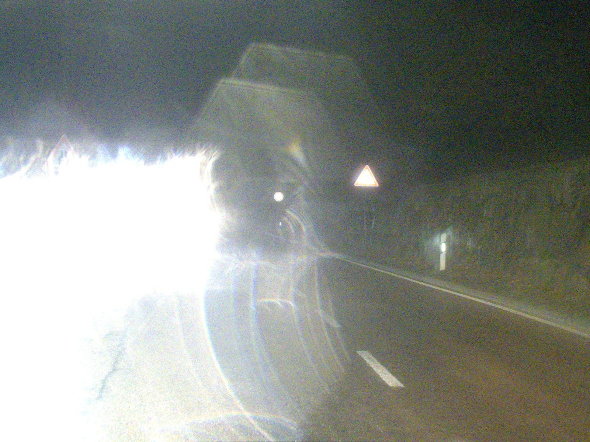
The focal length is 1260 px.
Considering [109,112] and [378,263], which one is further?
[378,263]

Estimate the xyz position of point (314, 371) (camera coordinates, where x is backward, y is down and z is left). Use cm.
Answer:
(-1255, 149, -20)

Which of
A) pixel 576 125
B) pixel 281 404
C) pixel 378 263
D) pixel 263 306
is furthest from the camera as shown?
pixel 378 263

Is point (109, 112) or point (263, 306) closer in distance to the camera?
point (263, 306)

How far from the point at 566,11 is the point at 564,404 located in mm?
29030

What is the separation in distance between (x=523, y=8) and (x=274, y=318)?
72.4 feet

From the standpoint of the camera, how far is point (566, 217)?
22.7m

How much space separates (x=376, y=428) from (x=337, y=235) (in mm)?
34717

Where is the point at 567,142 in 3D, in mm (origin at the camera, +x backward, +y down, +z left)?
(-36249, -2235, -7799)

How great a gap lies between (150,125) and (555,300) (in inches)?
360

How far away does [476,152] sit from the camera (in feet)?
152

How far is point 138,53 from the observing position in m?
25.2

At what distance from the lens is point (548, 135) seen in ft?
131

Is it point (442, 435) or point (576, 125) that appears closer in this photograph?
point (442, 435)

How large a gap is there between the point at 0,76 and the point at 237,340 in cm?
1139

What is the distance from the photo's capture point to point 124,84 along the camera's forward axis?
82.6 ft

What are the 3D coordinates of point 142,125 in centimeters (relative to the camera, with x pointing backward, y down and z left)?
(-2534, -192, 307)

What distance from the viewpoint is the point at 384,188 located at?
4379cm

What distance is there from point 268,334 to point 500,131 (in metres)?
28.5

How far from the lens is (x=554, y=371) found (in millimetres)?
12611

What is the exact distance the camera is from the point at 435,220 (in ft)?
115

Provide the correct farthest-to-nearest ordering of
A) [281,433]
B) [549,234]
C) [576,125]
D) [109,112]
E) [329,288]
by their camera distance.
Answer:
[329,288]
[576,125]
[109,112]
[549,234]
[281,433]

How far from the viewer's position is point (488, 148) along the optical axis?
45.1 m
